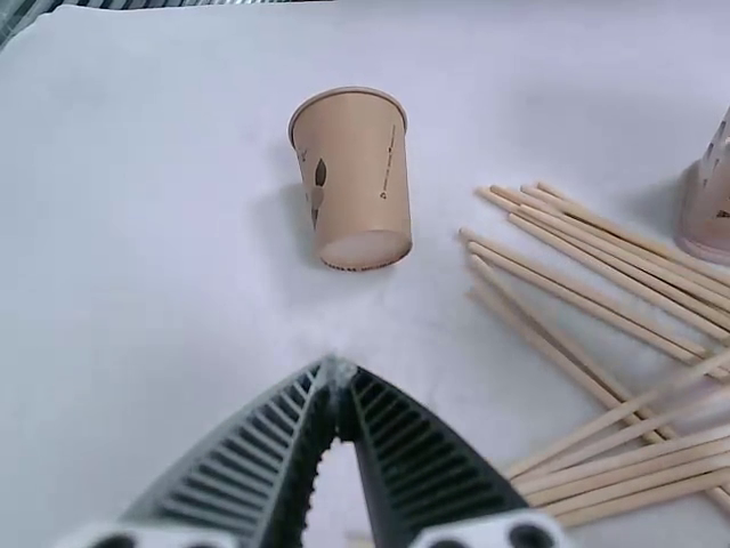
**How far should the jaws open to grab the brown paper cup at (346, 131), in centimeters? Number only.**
6

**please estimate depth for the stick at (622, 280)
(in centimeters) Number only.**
28

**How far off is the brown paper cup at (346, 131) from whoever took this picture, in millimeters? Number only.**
274

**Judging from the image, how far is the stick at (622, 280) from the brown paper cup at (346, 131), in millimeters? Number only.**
167

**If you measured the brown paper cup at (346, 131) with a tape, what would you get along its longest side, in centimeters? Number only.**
10

